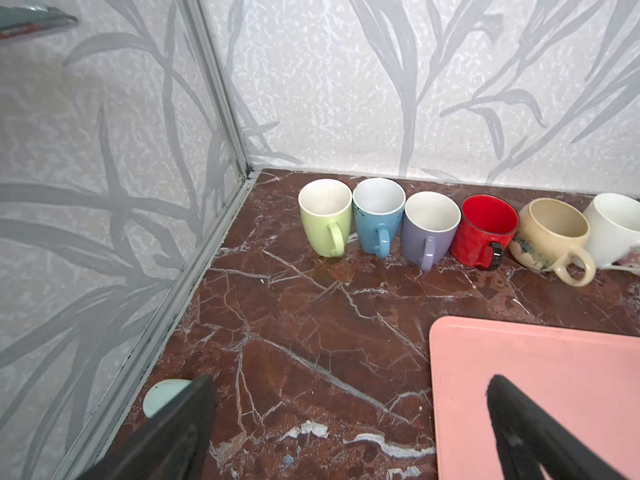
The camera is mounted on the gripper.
Prompt: Looking from the camera, on which side of the beige mug at pixel (549, 242) would you fail to find the green mug at pixel (325, 199), right or left?
[A] right
[B] left
Response: [A]

Prompt: Which side of centre would the white mug at pixel (623, 215) appear on in a copy of this photo wrongly mirrored left-to-right once, left or right?
[A] right
[B] left
Response: [B]

Prompt: Asked to hand over the left-hand one of the two as seen in the picture, which would you give, the green mug at pixel (325, 199) or the white mug at pixel (623, 215)?
[A] the white mug
[B] the green mug
Response: [B]

Prompt: Would a gripper nudging the beige mug at pixel (549, 242) straight to the image's closest side edge push it left or right?
[A] right
[B] left
Response: [A]

